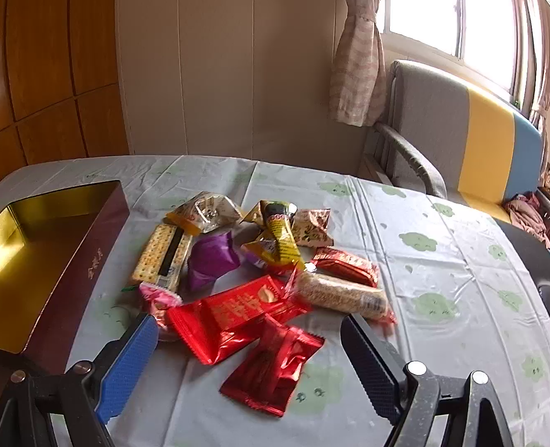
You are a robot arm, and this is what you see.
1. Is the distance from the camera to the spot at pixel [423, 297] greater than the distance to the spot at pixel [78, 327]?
yes
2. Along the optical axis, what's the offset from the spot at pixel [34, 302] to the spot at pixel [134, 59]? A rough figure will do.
by 87 cm
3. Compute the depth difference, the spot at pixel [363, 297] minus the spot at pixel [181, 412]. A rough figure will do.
It's 8 cm farther away.
